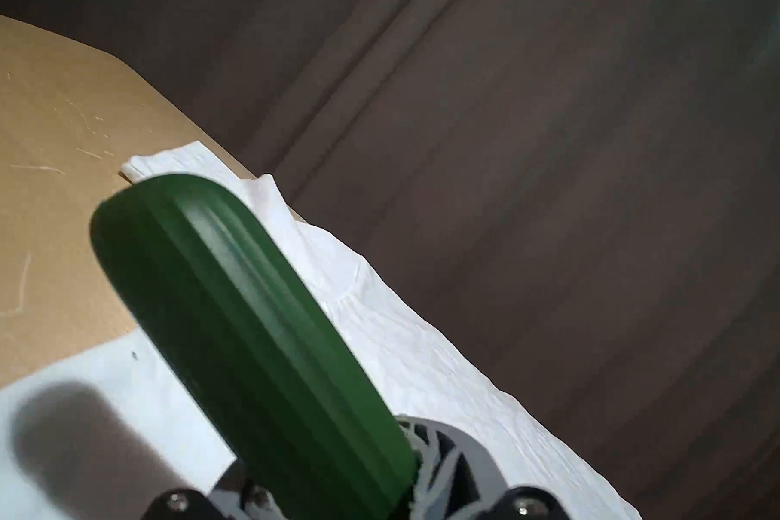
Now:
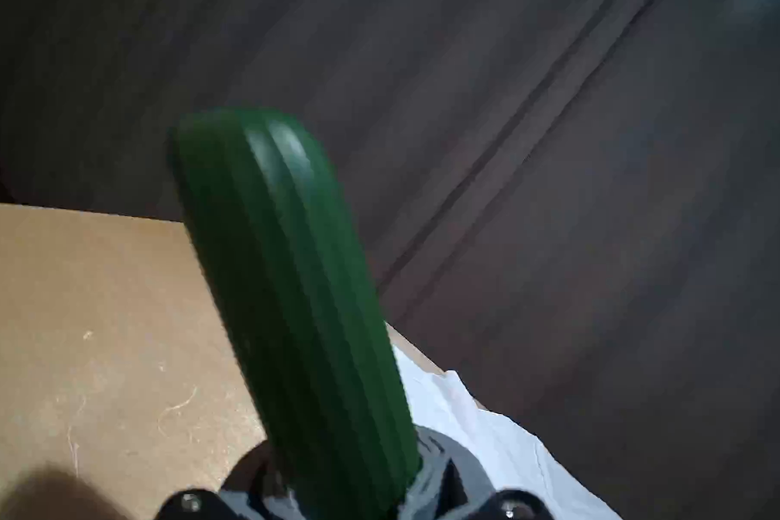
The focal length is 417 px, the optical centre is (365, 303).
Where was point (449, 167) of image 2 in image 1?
[346, 38]
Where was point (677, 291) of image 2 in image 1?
[571, 175]
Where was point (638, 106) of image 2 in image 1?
out of view
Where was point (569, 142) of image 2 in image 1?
[469, 18]
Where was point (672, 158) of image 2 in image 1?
[574, 39]
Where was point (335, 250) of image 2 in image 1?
moved
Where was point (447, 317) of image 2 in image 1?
[342, 198]
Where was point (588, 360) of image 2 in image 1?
[479, 243]
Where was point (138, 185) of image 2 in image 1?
hidden
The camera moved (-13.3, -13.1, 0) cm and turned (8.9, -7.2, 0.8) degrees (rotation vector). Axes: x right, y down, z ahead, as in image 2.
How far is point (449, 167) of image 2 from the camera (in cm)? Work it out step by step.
Same point in image 1: (346, 38)
Lens distortion: too large to triangulate
Depth by eye ≈ 99.0 cm
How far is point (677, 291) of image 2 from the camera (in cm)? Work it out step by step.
Same point in image 1: (571, 175)
Lens distortion: too large to triangulate
Depth by eye ≈ 88.3 cm
